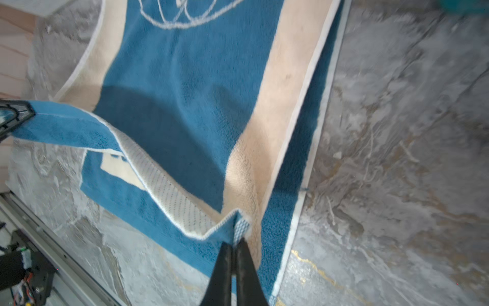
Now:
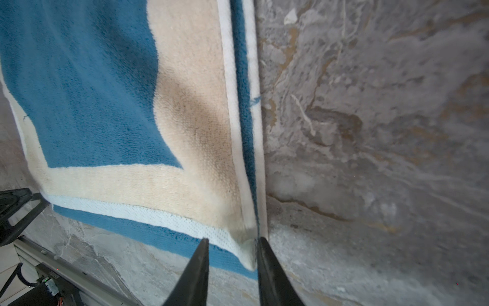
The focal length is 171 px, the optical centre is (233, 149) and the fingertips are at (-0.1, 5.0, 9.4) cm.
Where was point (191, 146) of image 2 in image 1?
[247, 194]
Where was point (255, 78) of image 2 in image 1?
[307, 176]
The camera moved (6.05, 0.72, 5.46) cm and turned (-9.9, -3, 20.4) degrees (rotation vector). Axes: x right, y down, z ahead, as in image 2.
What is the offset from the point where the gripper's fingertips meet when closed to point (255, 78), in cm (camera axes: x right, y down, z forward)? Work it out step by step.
Match in image 1: (307, 176)
Lens distortion: small
Corrected for the turn = (307, 176) rotated by (9.9, 3, -20.4) degrees = (317, 117)
Shift in x = 317 − 255 = 62 px
Pixels from centre = 317 − 233 = 84 px
Depth = (focal length × move right − pixels from centre × move ahead) ÷ shift = (171 × 6.05 − 84 × 5.46) ÷ 62 = (1034.55 − 458.64) ÷ 62 = 575.91 ÷ 62 = 9.3 cm
Right of the camera ≈ 1.2 cm
Down from the camera ≈ -3.6 cm
From the fingertips = (right, down, depth) − fingertips = (1.2, -3.6, 9.3) − (-0.1, 5.0, 9.4) = (1.3, -8.6, -0.1) cm
Would closing now pinch that exact spot? no
